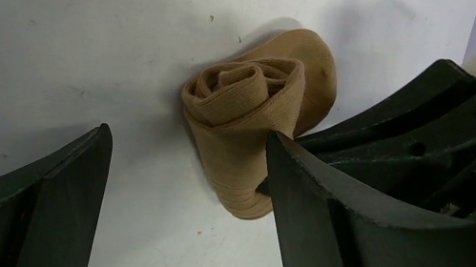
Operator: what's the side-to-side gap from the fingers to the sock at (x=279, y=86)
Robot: 4.0 centimeters to the right
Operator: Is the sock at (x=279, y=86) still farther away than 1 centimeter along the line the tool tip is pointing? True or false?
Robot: true
